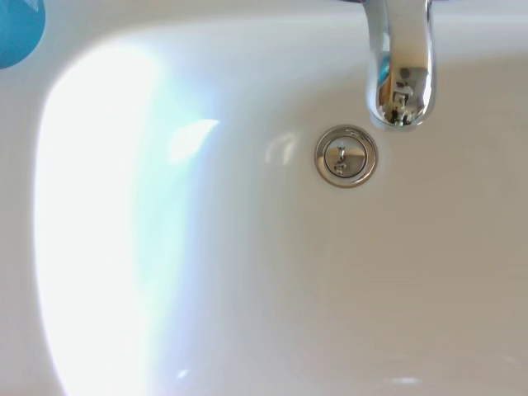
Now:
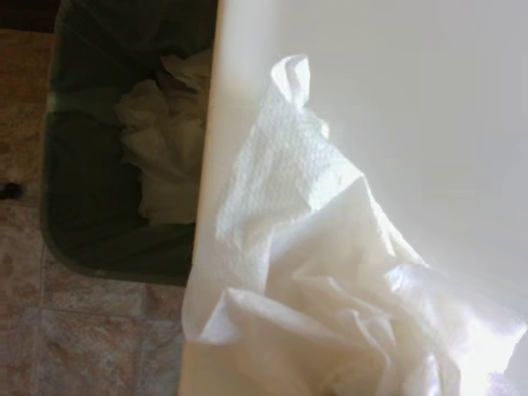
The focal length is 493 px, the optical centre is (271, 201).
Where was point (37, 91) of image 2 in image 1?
out of view
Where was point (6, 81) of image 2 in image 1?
out of view
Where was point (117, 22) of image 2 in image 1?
out of view
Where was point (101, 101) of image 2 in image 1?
out of view
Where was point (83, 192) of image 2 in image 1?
out of view
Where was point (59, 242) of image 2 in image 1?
out of view
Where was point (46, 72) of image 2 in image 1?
out of view
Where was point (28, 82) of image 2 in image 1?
out of view
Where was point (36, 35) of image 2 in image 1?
out of view
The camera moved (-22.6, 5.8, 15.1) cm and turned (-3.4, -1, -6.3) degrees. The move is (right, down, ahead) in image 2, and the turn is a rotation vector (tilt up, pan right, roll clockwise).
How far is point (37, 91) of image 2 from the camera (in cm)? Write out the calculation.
In image 1: out of view, so can't triangulate
Depth by eye ≈ 97.7 cm
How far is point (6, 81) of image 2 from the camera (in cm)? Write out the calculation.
In image 1: out of view, so can't triangulate
Depth by eye ≈ 97.8 cm
